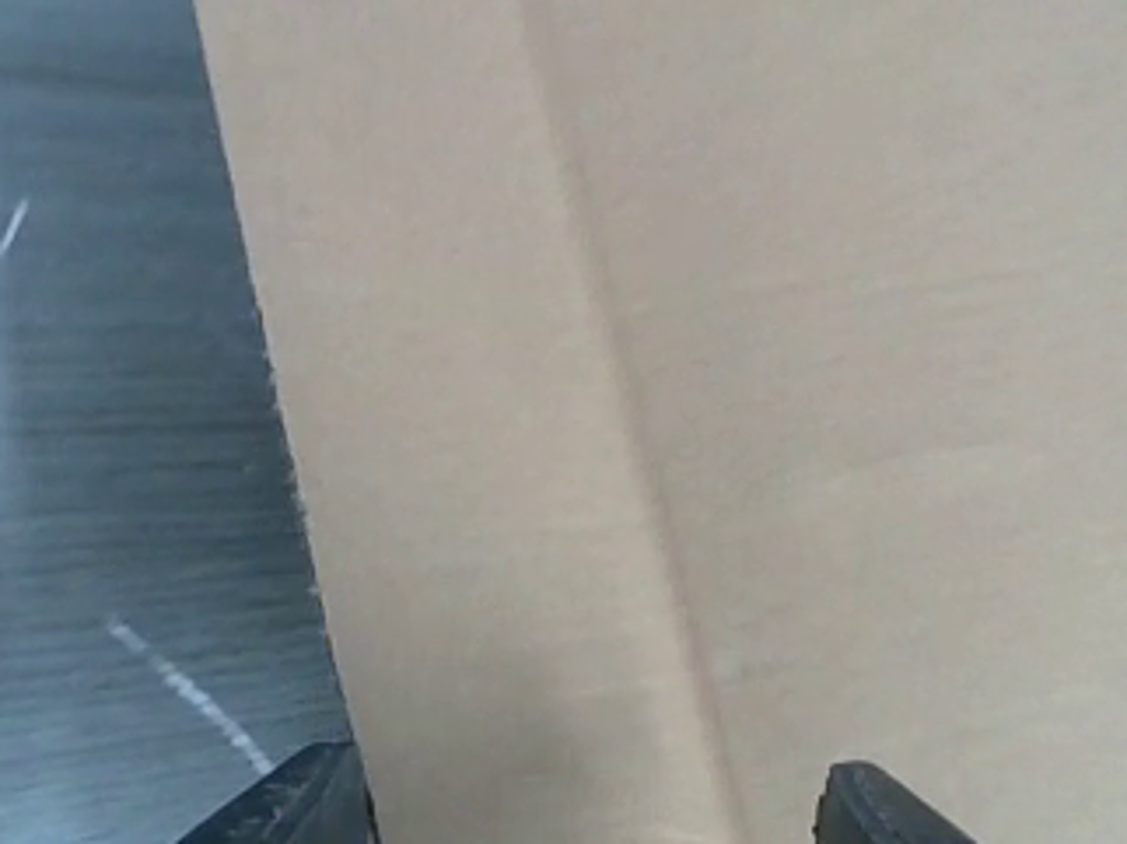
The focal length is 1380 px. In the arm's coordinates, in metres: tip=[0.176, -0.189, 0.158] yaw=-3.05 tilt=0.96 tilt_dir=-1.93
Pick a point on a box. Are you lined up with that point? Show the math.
Box: at (1069, 334)
Spot straight below the gripper: (500, 746)
Offset right in the picture ≈ 0.090 m
Offset up in the picture ≈ 0.056 m
Picture right, in the arm's axes = (cos(yaw), sin(yaw)) = (cos(-3.05), sin(-3.05)) = (-0.996, -0.091)
Picture up, in the arm's axes = (-sin(yaw), cos(yaw)) = (0.091, -0.996)
Move = offset right · picture right + offset up · picture up = 0.090 · (-0.996, -0.091) + 0.056 · (0.091, -0.996) = (-0.085, -0.064) m
Goal = tip + move = (0.176, -0.189) + (-0.085, -0.064) = (0.091, -0.253) m
Length of the move = √((-0.085)² + (-0.064)²) = 0.106 m
Lined up (within 0.02 m)? 0.106 ≥ 0.02, so no
